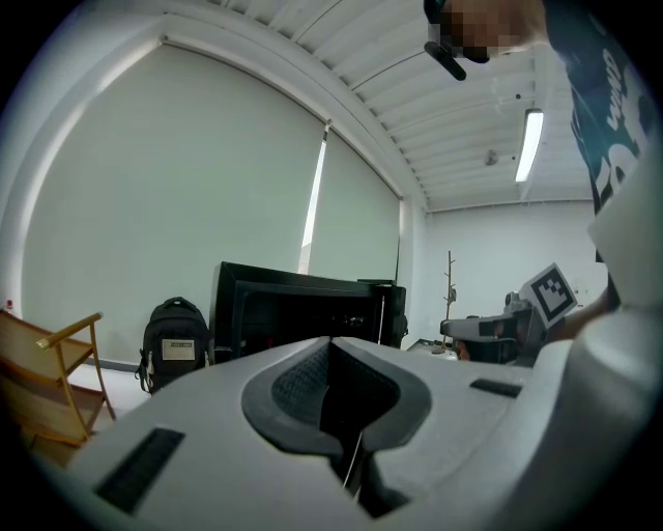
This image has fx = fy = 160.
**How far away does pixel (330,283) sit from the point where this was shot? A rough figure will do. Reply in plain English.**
1 foot, roughly.

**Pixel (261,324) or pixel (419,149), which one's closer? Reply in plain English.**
Pretty sure it's pixel (261,324).

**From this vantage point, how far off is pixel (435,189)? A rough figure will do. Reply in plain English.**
8 feet, roughly.

